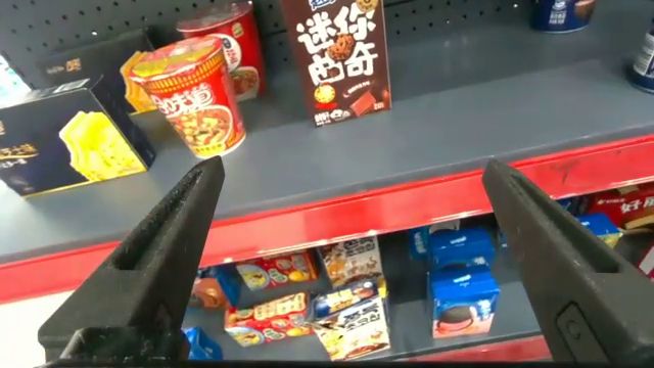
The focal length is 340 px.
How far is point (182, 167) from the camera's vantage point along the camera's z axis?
38.1cm

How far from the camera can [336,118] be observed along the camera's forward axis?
374 mm

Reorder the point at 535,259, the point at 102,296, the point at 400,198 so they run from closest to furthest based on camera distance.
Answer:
the point at 102,296 → the point at 535,259 → the point at 400,198

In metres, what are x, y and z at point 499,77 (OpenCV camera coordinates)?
(0.200, -0.127, 0.383)

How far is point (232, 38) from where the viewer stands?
15.88 inches

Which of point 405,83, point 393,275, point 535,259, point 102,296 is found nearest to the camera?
point 102,296

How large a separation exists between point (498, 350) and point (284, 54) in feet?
1.94

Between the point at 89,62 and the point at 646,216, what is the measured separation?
943mm

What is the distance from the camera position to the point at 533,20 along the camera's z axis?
1.462ft

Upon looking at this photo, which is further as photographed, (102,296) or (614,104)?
(614,104)

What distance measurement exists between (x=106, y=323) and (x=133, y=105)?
0.52 m

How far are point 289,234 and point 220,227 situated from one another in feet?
0.21

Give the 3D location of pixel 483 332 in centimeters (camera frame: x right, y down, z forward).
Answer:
(26.6, 24.3, 55.9)

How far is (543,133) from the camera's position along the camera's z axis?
0.30 meters

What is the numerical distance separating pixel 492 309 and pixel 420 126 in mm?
338

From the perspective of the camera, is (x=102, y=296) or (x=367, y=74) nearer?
(x=102, y=296)

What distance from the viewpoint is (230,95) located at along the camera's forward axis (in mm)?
352

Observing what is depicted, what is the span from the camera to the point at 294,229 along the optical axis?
1.026 ft

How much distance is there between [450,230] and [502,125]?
0.28 meters

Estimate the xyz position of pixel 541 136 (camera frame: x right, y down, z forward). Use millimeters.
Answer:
(190, -45, 294)

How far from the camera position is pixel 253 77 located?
0.44 m

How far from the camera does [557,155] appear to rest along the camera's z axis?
28.2 cm

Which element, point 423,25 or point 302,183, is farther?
point 423,25
